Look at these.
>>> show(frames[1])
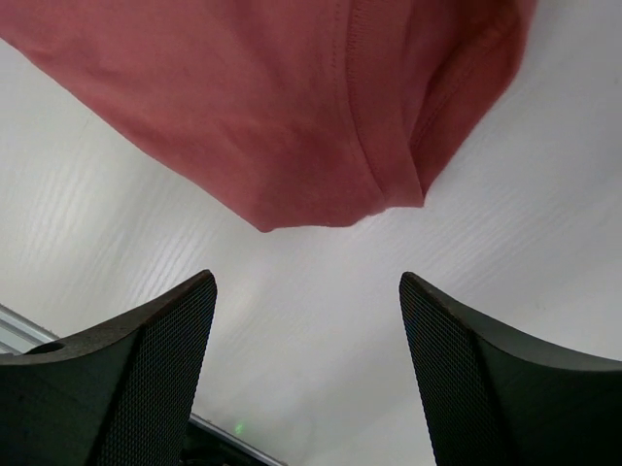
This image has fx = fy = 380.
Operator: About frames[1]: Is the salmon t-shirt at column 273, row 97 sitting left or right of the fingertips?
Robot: Left.
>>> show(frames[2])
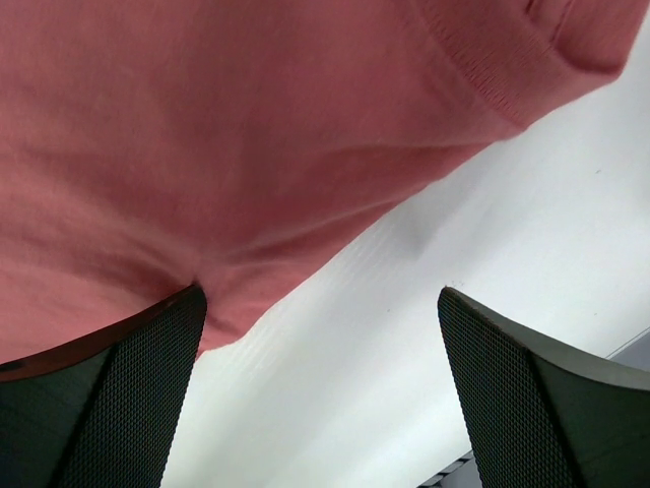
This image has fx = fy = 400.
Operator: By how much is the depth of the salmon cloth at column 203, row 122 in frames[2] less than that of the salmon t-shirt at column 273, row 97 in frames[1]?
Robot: 4.2 centimeters.
